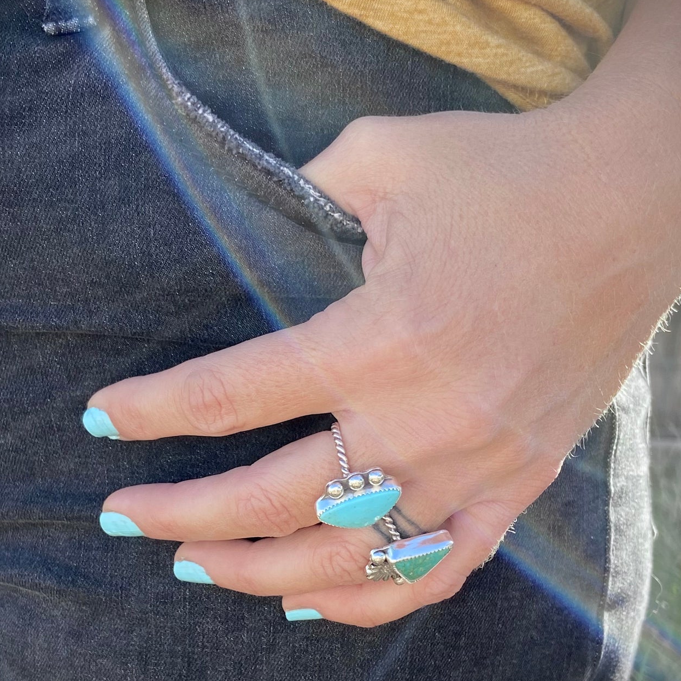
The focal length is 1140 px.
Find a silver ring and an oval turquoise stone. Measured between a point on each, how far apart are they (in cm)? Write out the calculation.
Silver ring: pixel (358, 494), depth ≈ 31.2 cm
Oval turquoise stone: pixel (360, 508), depth ≈ 31.4 cm
Offset across the image ≈ 0.4 cm
Depth offset = 31.4 − 31.2 = 0.2 cm
Total distance = √(offset across the image² + depth offset²) = √(0.4² + 0.2²) = 0.4 cm
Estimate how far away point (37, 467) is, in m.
0.34
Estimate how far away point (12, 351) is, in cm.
33.8
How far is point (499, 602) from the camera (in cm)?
34.7
